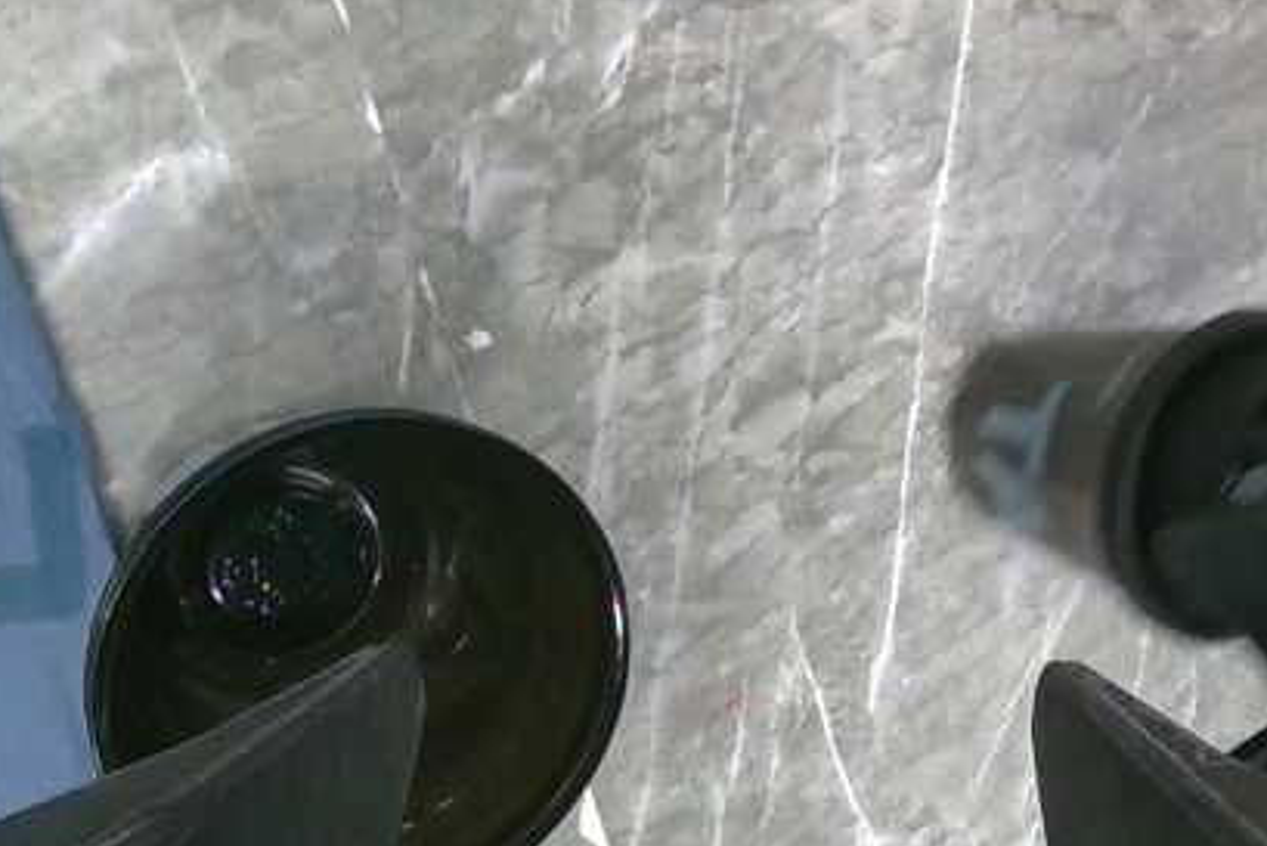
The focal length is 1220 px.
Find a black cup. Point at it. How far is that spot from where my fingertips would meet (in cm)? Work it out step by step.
Where the fingertips would meet: at (722, 682), depth ≈ 14.9 cm
Black cup: at (345, 531), depth ≈ 28.1 cm
Forward = object depth − fingertip depth = 28.1 − 14.9 = 13.2 cm
Right of the fingertips ≈ -9.3 cm
Down from the fingertips ≈ -1.9 cm
Straight-line distance = √(forward² + right² + down²) = √(13.2² + (-9.3)² + (-1.9)²) = 16.3 cm
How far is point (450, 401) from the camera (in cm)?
30.1
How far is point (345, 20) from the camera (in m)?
0.270
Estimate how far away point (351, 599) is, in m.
0.285
